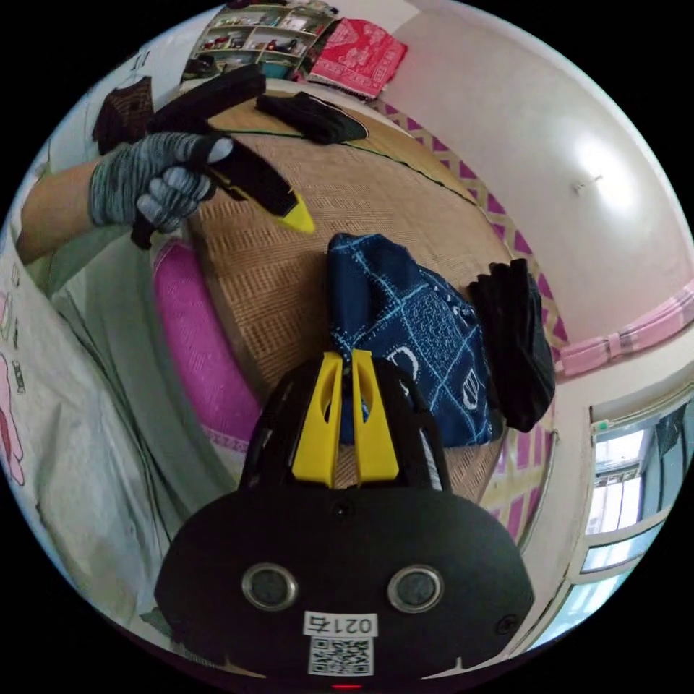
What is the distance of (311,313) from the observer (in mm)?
225

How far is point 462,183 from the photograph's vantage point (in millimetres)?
1267

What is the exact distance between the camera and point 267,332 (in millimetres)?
196

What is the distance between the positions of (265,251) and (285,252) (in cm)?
2.5

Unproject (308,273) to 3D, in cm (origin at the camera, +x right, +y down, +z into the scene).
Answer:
(-5.0, -9.6, 23.7)

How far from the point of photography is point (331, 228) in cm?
28.1

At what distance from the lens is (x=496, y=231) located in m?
1.234

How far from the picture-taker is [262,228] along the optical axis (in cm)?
22.1

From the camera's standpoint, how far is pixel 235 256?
0.646ft

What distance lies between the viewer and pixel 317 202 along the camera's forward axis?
0.277 meters

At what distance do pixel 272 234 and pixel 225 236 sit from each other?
0.199 feet

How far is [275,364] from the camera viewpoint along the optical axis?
0.193 metres

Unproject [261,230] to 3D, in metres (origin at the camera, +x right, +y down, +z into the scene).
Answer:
(-0.112, -0.154, 0.220)

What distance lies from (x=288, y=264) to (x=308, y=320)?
0.076 m

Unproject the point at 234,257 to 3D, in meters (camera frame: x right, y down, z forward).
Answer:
(-0.130, -0.106, 0.196)
